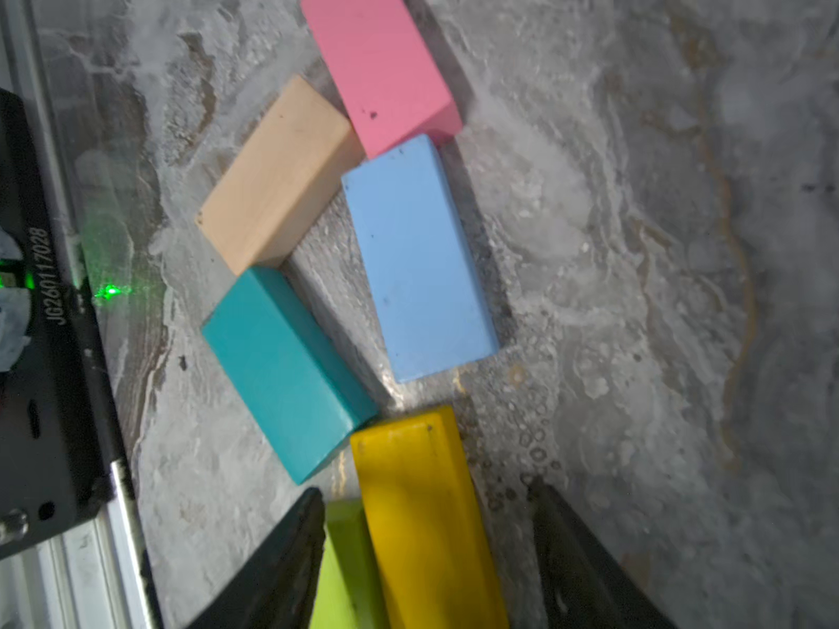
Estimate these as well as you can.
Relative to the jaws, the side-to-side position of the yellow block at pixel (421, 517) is 3 millimetres to the left.
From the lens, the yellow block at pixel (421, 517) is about 90 millimetres away.
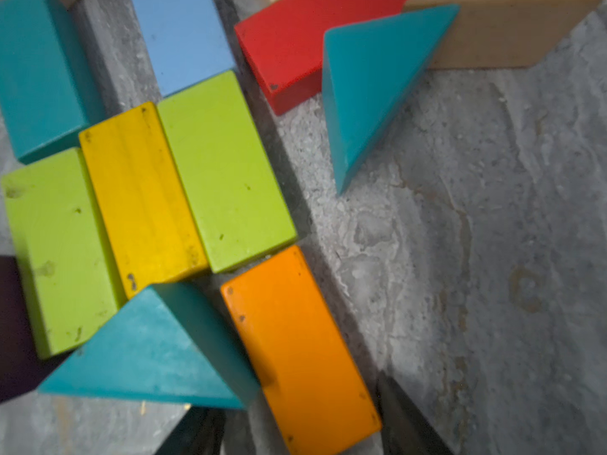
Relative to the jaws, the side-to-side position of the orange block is 3 millimetres to the left.
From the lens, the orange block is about 85 millimetres away.
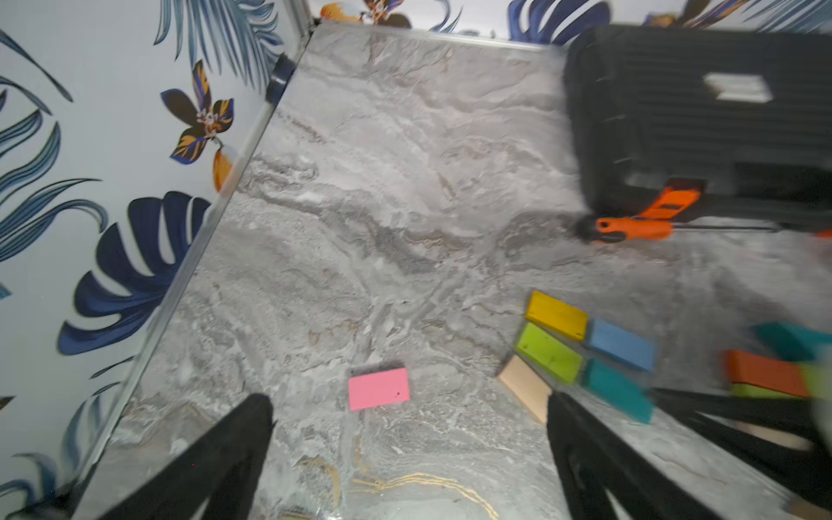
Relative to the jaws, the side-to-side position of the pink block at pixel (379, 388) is 31 millimetres to the left.
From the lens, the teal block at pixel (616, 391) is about 293 millimetres away.
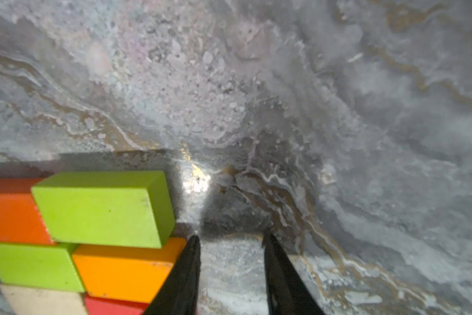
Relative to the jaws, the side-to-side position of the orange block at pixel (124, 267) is 54 millimetres to the left.
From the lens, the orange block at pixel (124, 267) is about 97 millimetres away.
